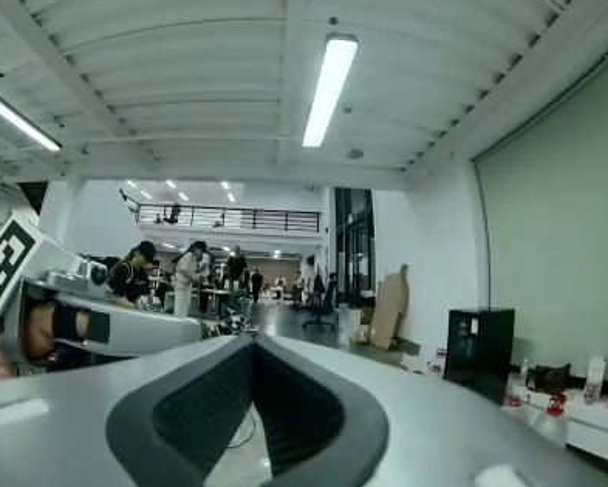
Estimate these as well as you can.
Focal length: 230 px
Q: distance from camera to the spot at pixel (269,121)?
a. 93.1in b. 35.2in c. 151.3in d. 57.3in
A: a
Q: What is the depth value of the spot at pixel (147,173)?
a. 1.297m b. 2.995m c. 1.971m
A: b
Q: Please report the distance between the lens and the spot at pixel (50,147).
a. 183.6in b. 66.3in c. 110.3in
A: b
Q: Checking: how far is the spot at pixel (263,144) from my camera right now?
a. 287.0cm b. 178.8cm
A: a
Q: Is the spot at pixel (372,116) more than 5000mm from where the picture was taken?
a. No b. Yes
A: a
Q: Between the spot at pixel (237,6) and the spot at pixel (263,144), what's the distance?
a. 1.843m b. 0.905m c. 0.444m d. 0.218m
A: a
